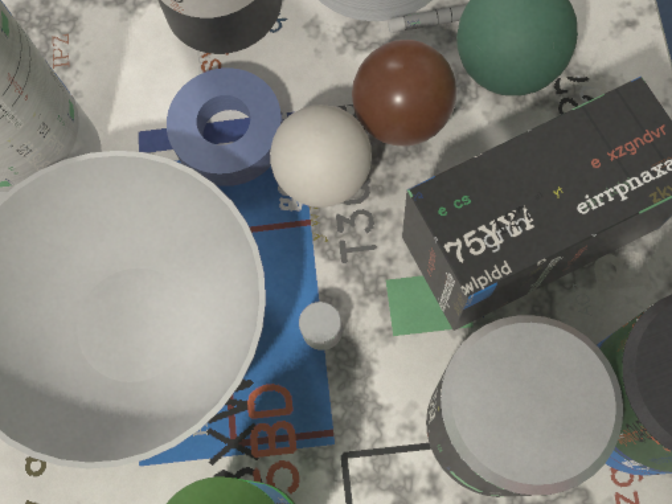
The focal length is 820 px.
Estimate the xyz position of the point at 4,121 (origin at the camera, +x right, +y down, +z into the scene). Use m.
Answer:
(-0.159, -0.063, 0.390)

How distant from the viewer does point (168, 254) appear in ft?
1.537

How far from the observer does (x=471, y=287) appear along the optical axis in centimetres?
38.3

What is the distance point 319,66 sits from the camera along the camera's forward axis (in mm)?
507

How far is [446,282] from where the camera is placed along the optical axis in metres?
0.412

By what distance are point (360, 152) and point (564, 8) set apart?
0.134m

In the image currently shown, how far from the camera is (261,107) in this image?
0.479m

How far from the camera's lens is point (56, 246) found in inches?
18.06

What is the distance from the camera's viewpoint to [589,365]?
336 mm

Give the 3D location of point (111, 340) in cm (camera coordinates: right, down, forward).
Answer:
(-12.7, 5.0, 45.7)

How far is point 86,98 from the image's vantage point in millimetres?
508

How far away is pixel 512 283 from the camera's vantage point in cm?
40.2

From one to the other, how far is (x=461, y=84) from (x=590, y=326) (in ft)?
0.537

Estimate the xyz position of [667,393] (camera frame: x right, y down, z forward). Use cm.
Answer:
(13.4, 5.7, 33.2)
